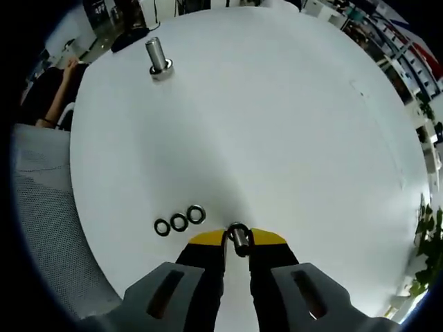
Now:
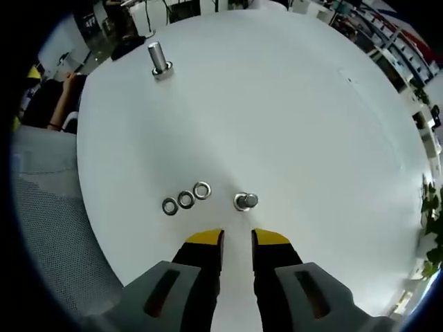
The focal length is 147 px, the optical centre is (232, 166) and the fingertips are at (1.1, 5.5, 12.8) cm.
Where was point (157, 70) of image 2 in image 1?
[155, 69]
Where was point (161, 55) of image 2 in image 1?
[160, 53]
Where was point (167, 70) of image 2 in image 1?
[166, 70]
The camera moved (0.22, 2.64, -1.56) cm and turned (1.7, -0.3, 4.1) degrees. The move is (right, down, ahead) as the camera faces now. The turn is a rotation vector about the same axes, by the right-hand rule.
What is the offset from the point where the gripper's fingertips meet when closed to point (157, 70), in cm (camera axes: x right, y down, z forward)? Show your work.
Same point in image 1: (155, 69)
Lens distortion: too large to triangulate
Depth: about 17.3 cm
Right of the camera: about -11.8 cm
Down from the camera: about -15.2 cm
Offset = (right, down, depth) - fingertips = (-11.8, -15.2, 17.3) - (1.1, 5.5, 12.8) = (-12.9, -20.7, 4.5) cm
Between the fingers? no
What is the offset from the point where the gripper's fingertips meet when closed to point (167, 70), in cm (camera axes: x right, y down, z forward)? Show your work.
Same point in image 1: (166, 70)
Lens distortion: too large to triangulate
Depth: about 17.8 cm
Right of the camera: about -10.2 cm
Down from the camera: about -14.9 cm
Offset = (right, down, depth) - fingertips = (-10.2, -14.9, 17.8) - (1.1, 5.5, 12.8) = (-11.3, -20.4, 5.0) cm
Between the fingers? no
